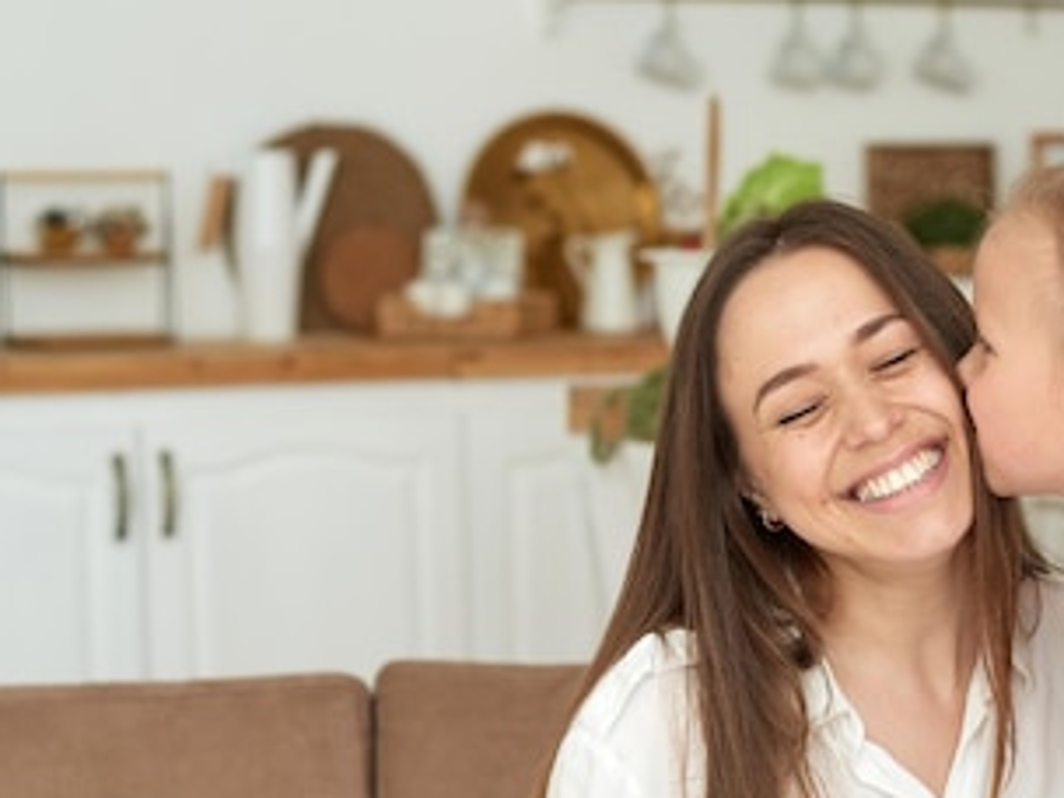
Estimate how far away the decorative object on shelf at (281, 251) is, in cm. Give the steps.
Endpoints: (292, 154), (247, 339)
True span ≈ 32.3 cm
Span in the image = √((292 - 247)² + (339 - 154)²) = 190 px
Focal length ≈ 2850 px
Distance from the camera = focal length × true span / span in the image = 2850 × 32.3 / 190 = 484.5 cm
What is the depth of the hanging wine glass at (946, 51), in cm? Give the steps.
Endpoints: (945, 5), (945, 92)
True span ≈ 16.7 cm
Span in the image = 92 - 5 = 87 px
Distance from the camera = focal length × true span / span in the image = 2850 × 16.7 / 87 = 547.1 cm
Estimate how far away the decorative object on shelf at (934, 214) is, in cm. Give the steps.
Endpoints: (952, 141), (953, 275)
True span ≈ 25.5 cm
Span in the image = √((953 - 952)² + (275 - 141)²) = 134 px
Distance from the camera = focal length × true span / span in the image = 2850 × 25.5 / 134 = 542.4 cm
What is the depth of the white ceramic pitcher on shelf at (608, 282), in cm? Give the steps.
Endpoints: (603, 232), (603, 335)
True span ≈ 18.3 cm
Span in the image = 335 - 232 = 103 px
Distance from the camera = focal length × true span / span in the image = 2850 × 18.3 / 103 = 506.4 cm
